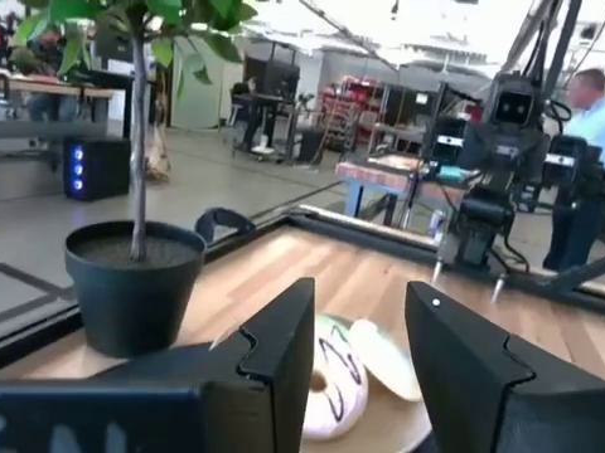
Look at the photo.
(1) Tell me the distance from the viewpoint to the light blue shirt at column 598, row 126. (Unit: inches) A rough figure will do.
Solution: 94 in from the camera.
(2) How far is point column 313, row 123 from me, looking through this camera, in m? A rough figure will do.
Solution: Point column 313, row 123 sits about 4.99 m away.
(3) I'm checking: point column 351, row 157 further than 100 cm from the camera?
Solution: Yes.
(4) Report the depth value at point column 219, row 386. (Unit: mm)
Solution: Somewhere near 35 mm.
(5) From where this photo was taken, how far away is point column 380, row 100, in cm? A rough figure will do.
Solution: 475 cm or so.
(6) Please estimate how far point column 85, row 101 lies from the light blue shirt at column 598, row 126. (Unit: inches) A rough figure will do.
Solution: Best guess: 150 in.
